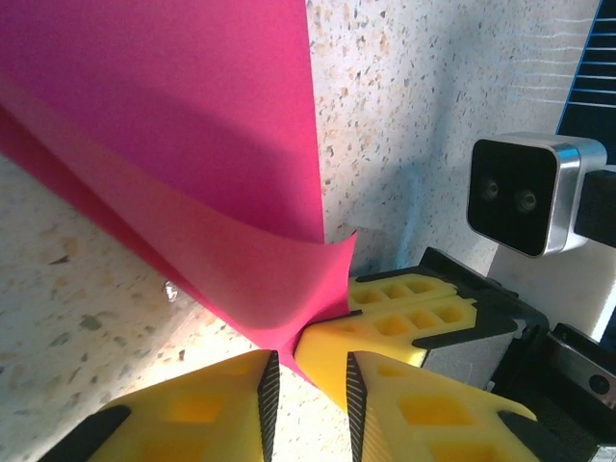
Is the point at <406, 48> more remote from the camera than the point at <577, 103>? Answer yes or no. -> no
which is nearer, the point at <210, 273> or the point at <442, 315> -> That's the point at <210, 273>.
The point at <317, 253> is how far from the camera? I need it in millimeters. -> Depth: 125 millimetres.
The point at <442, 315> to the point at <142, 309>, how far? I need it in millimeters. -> It's about 100 millimetres.
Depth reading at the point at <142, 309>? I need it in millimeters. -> 88 millimetres or so.
